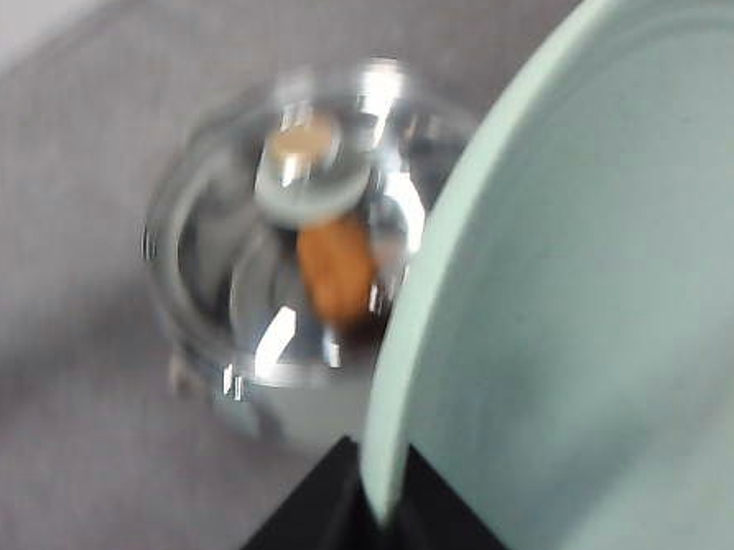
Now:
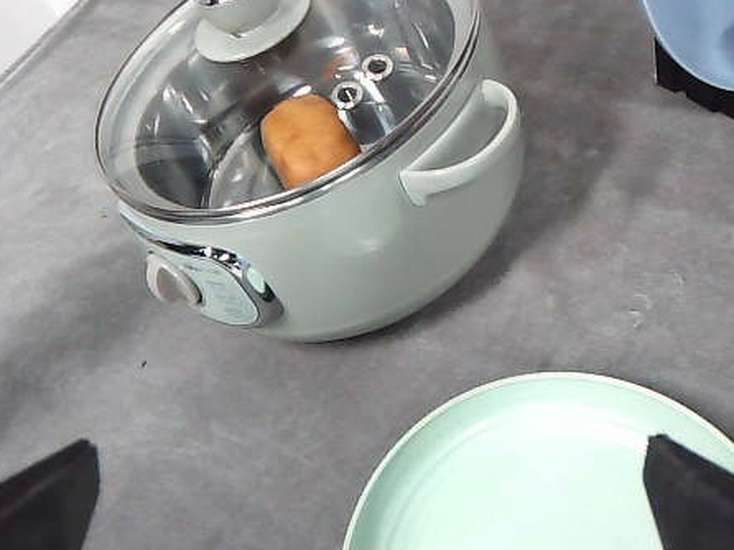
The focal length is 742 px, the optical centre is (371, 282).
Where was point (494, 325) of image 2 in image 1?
hidden
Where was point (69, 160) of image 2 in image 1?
[105, 161]
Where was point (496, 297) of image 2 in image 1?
hidden
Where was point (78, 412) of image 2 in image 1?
[75, 435]
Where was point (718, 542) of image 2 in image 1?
on the gripper
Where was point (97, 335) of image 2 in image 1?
[104, 362]
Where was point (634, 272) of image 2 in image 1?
hidden
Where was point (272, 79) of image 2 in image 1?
hidden
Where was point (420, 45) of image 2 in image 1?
hidden
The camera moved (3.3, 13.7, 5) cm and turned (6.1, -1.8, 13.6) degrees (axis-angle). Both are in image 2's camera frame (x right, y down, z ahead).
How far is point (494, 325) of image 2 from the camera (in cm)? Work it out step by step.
Match in image 1: hidden, so can't triangulate
Depth by eye: about 44.0 cm
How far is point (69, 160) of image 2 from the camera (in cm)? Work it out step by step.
Match in image 1: (105, 161)
Lens distortion: small
Corrected for the turn = (105, 161) rotated by (-6.1, 1.8, -13.6) degrees = (121, 303)
Disparity in y = 303 - 160 = 143 px
Pixels from centre = 303 - 282 = 21 px
Depth = (focal length * move down - pixels from centre * move ahead) / disparity = (742 * 13.7 - 21 * 5) / 143 = (10165.4 - 105) / 143 = 10060.4 / 143 = 70.4 cm
